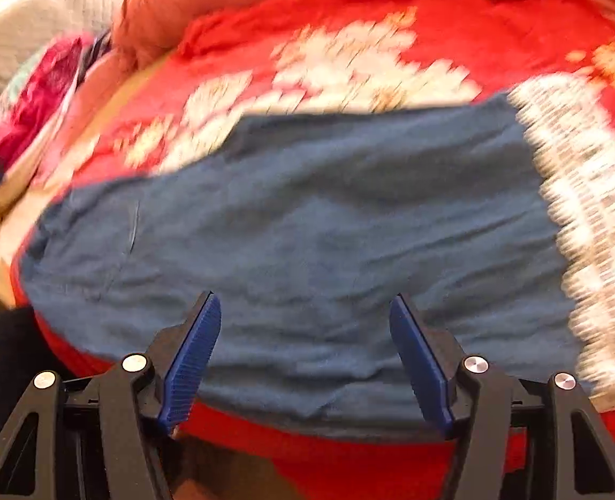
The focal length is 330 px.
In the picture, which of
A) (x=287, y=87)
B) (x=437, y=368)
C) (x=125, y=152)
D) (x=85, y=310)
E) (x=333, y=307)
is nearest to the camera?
(x=437, y=368)

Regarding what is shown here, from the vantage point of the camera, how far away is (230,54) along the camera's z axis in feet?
1.61

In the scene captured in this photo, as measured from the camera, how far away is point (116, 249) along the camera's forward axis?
0.25 meters

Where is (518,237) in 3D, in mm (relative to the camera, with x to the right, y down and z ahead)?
(101, -4, 134)

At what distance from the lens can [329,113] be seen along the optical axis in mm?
245

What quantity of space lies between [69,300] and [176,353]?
226mm

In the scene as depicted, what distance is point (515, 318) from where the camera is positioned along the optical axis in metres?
0.12

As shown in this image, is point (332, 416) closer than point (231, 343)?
Yes

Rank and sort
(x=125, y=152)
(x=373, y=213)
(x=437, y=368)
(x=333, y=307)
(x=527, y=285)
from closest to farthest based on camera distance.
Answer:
(x=437, y=368) < (x=527, y=285) < (x=333, y=307) < (x=373, y=213) < (x=125, y=152)

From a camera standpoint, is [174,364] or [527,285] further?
[527,285]

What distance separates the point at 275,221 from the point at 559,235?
157 millimetres

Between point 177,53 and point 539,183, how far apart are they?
2.398 feet

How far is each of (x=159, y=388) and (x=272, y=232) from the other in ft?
0.43

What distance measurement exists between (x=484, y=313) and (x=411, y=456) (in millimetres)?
71

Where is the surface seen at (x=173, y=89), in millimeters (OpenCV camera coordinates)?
(-231, -269, 479)

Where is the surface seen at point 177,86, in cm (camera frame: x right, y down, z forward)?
(-22.5, -27.7, 48.3)

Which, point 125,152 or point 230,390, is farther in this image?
point 125,152

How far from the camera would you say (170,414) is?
0.07 metres

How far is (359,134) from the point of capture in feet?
0.70

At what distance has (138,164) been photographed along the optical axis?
1.250 ft

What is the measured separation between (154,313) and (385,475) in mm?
170

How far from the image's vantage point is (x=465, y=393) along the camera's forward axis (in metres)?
0.07

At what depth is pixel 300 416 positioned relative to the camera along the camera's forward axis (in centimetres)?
13.7
